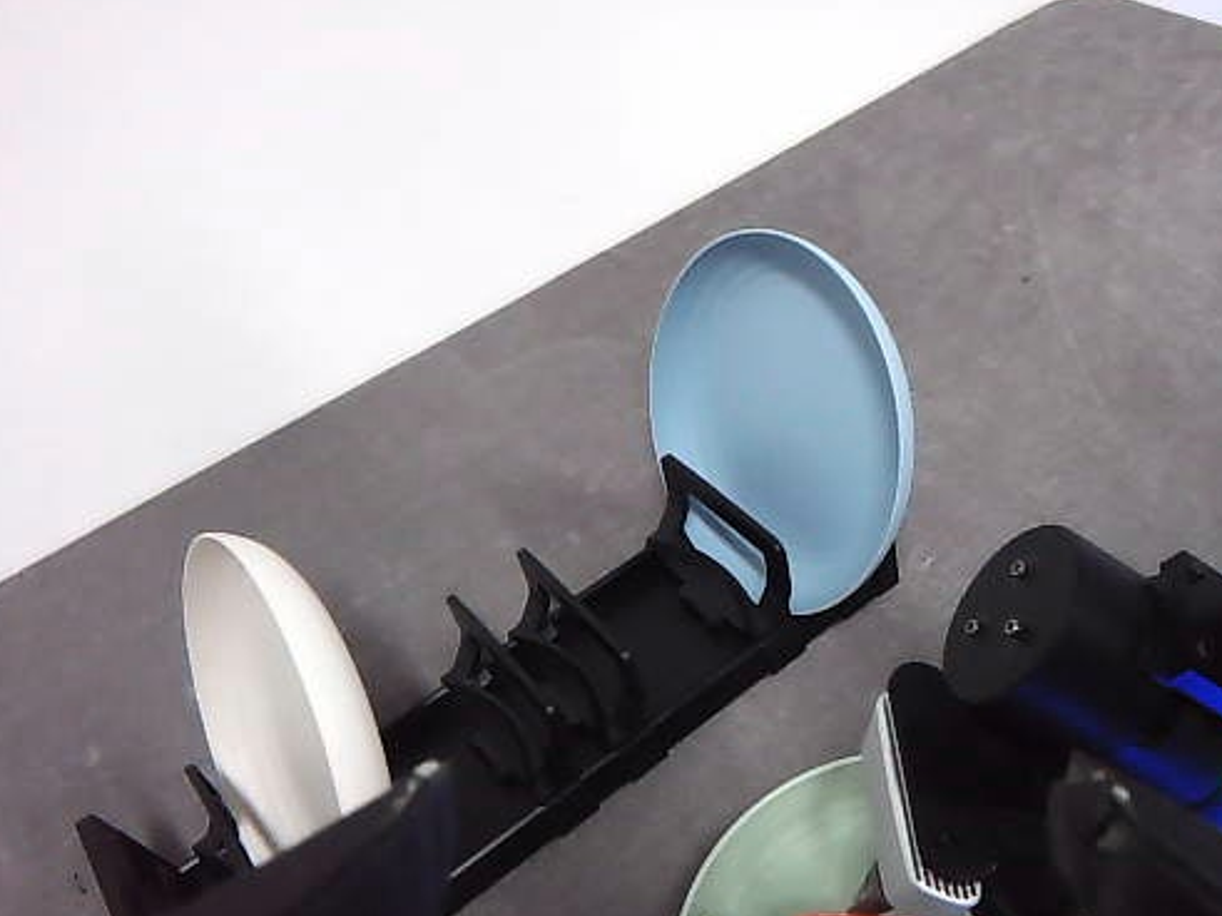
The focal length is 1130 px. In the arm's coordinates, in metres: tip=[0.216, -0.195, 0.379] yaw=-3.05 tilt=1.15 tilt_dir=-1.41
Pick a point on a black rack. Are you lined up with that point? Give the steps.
Black rack: at (553, 715)
Where the gripper would land, going straight down: below the picture
Gap right in the picture ≈ -0.148 m
Gap up in the picture ≈ 0.262 m
Picture right, in the arm's axes = (cos(yaw), sin(yaw)) = (cos(-3.05), sin(-3.05)) = (-0.996, -0.091)
Picture up, in the arm's axes = (-sin(yaw), cos(yaw)) = (0.091, -0.996)
Move = gap right · picture right + gap up · picture up = -0.148 · (-0.996, -0.091) + 0.262 · (0.091, -0.996) = (0.171, -0.247) m
New position = tip + move = (0.216, -0.195) + (0.171, -0.247) = (0.387, -0.442) m
Length of the move = √(0.171² + (-0.247)²) = 0.300 m
Lined up (within 0.02 m)? 0.300 ≥ 0.02, so no
